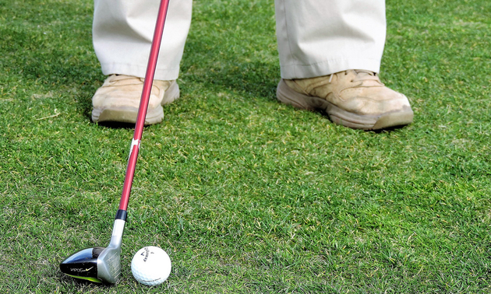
**Question:** Range to the white golf ball located at (150,266) (mm)? Roughly is fine. Leave out the unit.
**Answer:** 783

**Question:** Looking at this photo, what's the depth of the shoe sole located at (343,113) (mm)? Roughly is fine. Leave out the unit.
**Answer:** 1137

**Question:** distance camera the surface at (220,41)
(Unit: mm) Roughly is fine. Leave out the unit.
**Answer:** 1522

**Question:** The surface at (126,76) is how far from the camera (mm)? Roughly is fine. Leave out the unit.
**Answer:** 1132

**Question:** Looking at this photo, what's the depth of the surface at (336,10) (mm)? Roughly is fine. Leave out the unit.
**Answer:** 1128

**Question:** Along the viewing direction, how far away is the surface at (70,178) (mm)? Roughly is fine. Leave out the unit.
**Answer:** 952

**Question:** Based on this photo, what's the distance between the shoe sole located at (343,113) and the white golf ball located at (150,266) (mm)? Roughly is fine. Leave out the unit.
**Answer:** 474

**Question:** Estimate the distance that separates the surface at (220,41) and the surface at (336,10). (Unit: mm) Roughly is fine. Leave out the unit.
**Answer:** 439

